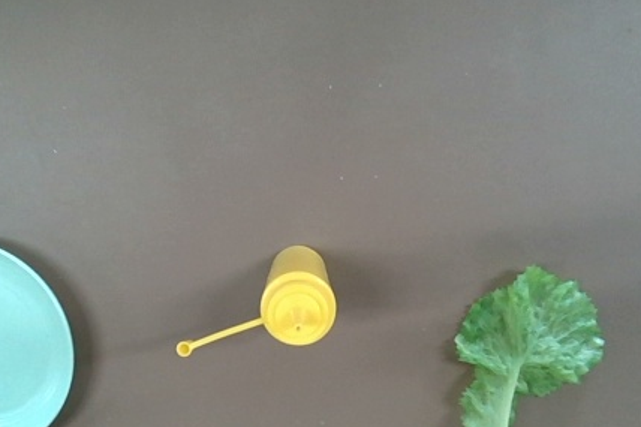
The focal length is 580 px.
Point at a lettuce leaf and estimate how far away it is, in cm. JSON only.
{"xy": [529, 348], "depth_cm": 48.3}
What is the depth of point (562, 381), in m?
0.496
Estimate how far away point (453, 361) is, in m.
0.512
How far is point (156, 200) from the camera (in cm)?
49.8
